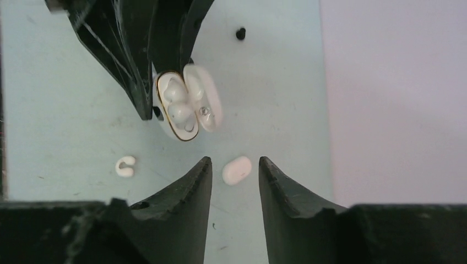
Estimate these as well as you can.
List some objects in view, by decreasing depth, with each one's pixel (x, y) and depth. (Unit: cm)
- small black object: [240, 34], 46.3 cm
- white oval object: [236, 170], 42.0 cm
- white c-shaped object: [129, 160], 30.5 cm

